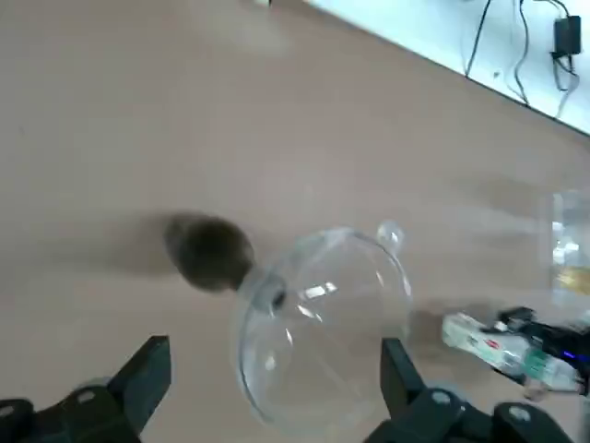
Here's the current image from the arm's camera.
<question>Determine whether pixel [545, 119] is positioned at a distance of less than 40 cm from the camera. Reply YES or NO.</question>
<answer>NO.</answer>
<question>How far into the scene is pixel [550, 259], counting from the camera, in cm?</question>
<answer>91.4 cm.</answer>
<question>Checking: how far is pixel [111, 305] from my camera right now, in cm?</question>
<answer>47.9 cm.</answer>
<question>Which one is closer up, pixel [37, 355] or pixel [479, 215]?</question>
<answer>Pixel [37, 355].</answer>
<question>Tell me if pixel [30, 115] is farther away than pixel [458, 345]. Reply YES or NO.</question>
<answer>NO.</answer>
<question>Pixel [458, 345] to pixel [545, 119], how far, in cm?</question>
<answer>58.7 cm.</answer>
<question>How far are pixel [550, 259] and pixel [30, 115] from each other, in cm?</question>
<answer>111.1 cm.</answer>
